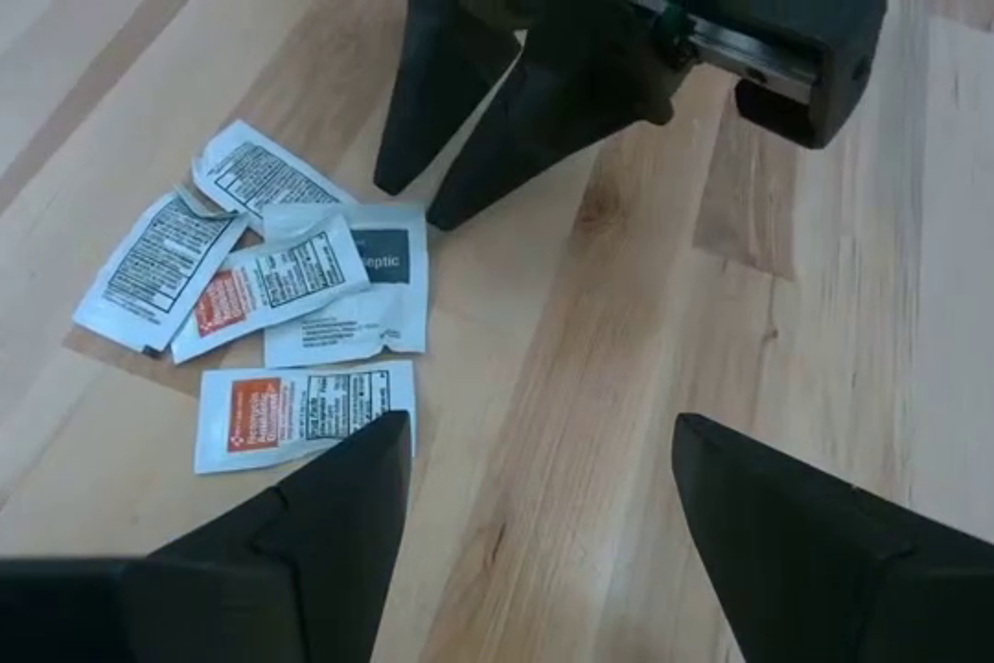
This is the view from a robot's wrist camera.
Query: Which side border of the image, right or left, has less space between it and the orange-label packet seen at <278, 279>?
Result: left
Query: Seen through the back of a slide of this image, which side holds the orange-label packet seen at <278, 279>, left or right?
Result: right
